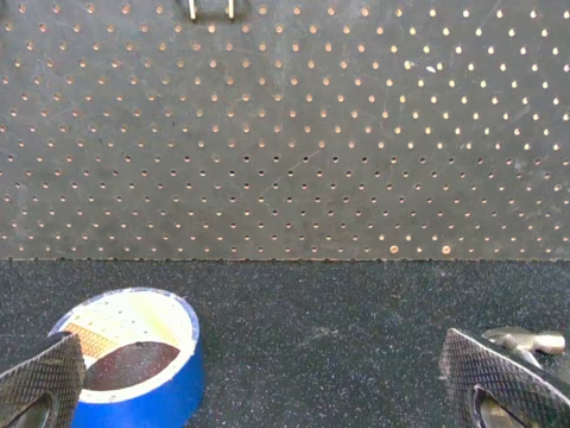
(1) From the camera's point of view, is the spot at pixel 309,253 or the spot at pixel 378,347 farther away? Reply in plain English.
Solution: The spot at pixel 309,253 lies farther out.
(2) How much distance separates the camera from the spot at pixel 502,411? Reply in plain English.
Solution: About 78 millimeters from the camera.
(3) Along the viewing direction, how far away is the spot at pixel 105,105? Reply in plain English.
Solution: The spot at pixel 105,105 sits about 310 millimeters away.
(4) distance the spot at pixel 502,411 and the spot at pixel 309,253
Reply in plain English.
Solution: About 305 millimeters.
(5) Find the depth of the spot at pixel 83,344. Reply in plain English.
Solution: Looks like 257 millimeters.
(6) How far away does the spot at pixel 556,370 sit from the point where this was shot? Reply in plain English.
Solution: Somewhere near 285 millimeters.
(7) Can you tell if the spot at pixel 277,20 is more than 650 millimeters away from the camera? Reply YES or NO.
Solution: NO
